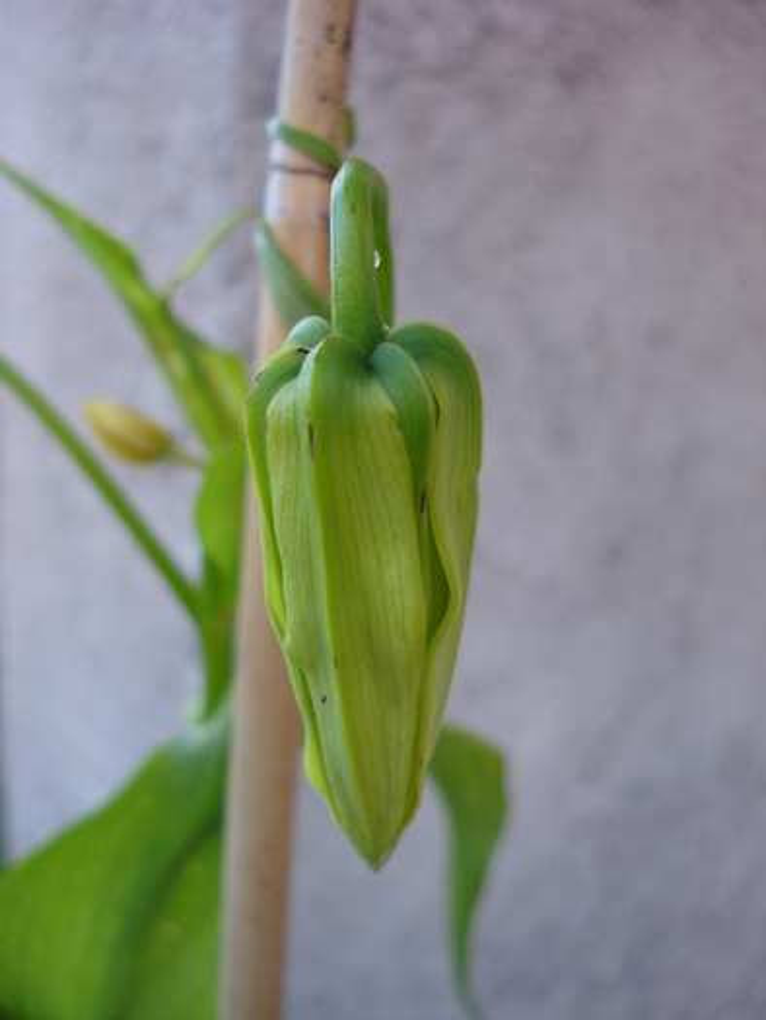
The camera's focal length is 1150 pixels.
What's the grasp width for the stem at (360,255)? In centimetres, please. 0.5cm
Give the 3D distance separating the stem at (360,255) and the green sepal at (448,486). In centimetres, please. 2.1cm
